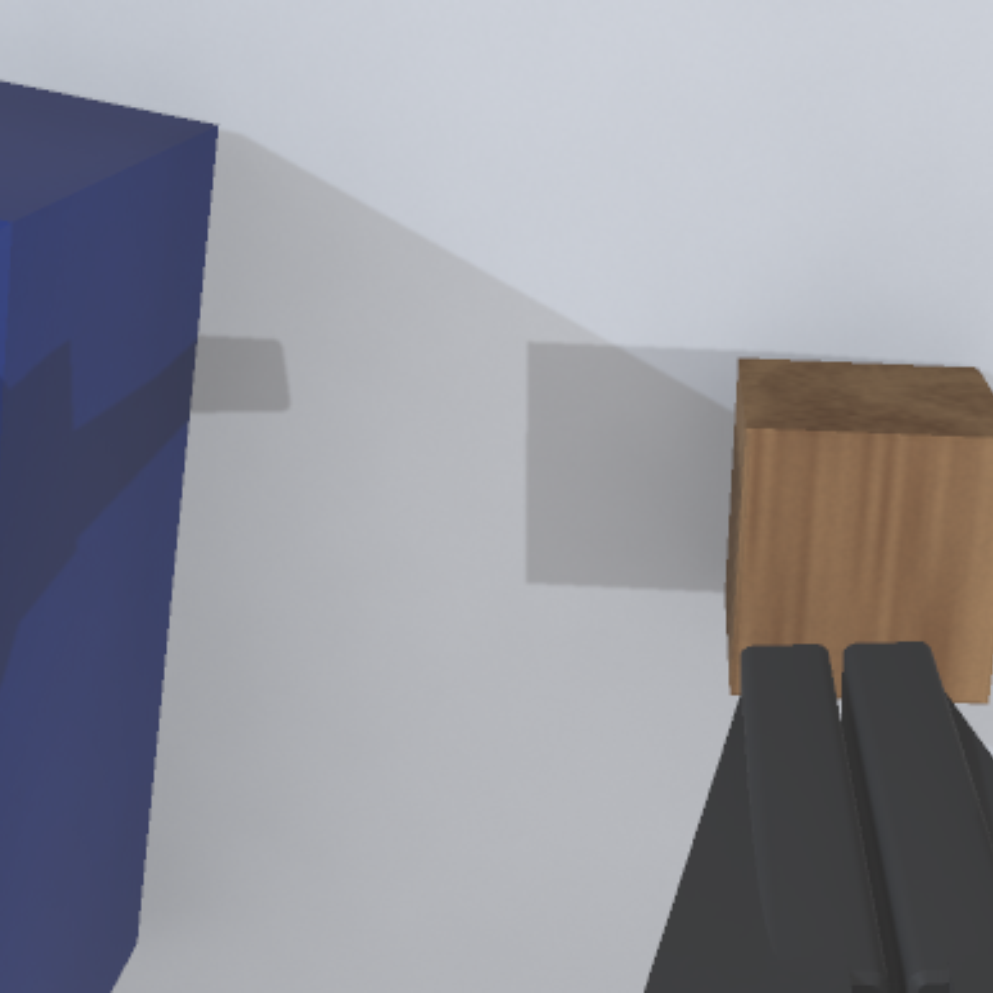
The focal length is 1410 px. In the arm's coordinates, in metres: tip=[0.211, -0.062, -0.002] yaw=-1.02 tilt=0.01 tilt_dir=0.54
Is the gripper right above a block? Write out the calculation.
Block: at (871, 514)
Spot straight below the gripper: (798, 494)
Gap right in the picture: about 0.008 m
Gap up in the picture: about -0.002 m
Picture right, in the arm's axes = (cos(yaw), sin(yaw)) = (cos(-1.02), sin(-1.02)) = (0.523, -0.852)
Picture up, in the arm's axes = (-sin(yaw), cos(yaw)) = (0.852, 0.523)
Move = gap right * picture right + gap up * picture up = 0.008 * (0.523, -0.852) + (-0.002) * (0.852, 0.523) = (0.002, -0.008) m
Goal = tip + move = (0.211, -0.062) + (0.002, -0.008) = (0.213, -0.070) m
Length of the move = sqrt(0.002^2 + (-0.008)^2) = 0.008 m
Lined up (within 0.02 m)? 0.008 < 0.02, so yes
